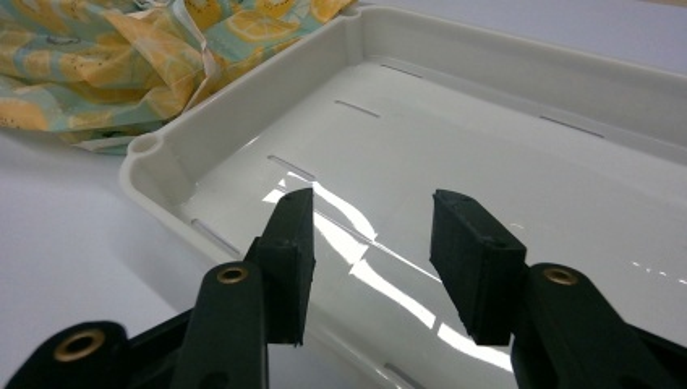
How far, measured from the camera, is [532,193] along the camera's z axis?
0.176 metres

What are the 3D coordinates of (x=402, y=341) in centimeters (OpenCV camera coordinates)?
(2.3, 5.6, 13.4)

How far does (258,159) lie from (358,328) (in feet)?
0.367

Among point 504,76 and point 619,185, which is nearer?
point 619,185

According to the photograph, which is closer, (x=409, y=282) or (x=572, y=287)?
(x=572, y=287)

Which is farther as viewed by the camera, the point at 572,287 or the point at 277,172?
the point at 277,172

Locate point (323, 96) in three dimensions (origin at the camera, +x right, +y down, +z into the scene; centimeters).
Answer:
(-1.3, -6.6, 23.9)

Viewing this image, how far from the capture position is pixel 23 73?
8.06 inches

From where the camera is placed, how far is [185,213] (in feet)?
0.601

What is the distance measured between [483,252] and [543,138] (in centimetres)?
16.3

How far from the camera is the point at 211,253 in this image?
0.402 ft

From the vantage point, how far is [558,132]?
204 mm

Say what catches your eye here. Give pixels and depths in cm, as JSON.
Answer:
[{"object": "white tray", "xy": [243, 122], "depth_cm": 20.3}]

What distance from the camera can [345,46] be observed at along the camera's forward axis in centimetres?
24.7

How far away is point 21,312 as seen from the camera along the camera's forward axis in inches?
6.06

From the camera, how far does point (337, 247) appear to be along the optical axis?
0.163 meters

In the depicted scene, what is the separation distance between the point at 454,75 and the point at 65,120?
24.2cm

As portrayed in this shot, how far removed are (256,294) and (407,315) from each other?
0.304ft
